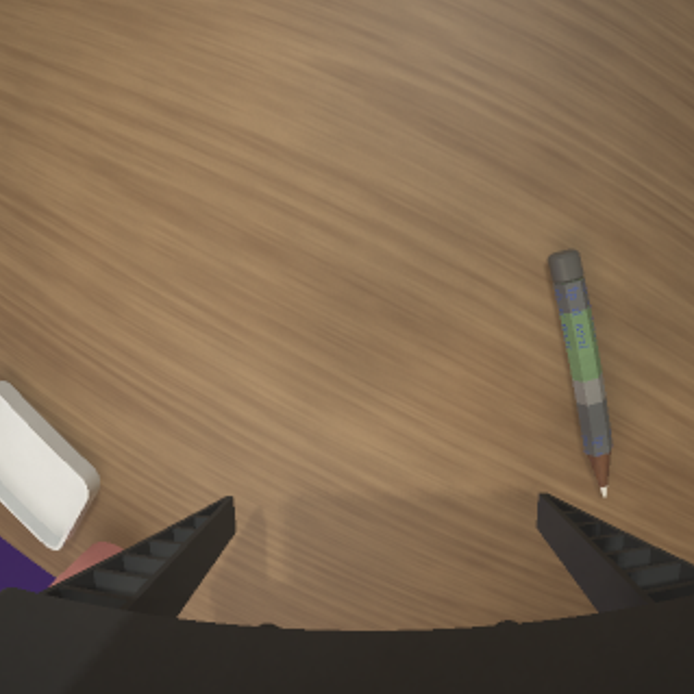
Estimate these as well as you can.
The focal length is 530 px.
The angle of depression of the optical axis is 72°.
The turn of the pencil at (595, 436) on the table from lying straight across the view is 73°.
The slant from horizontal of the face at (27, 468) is 0°.
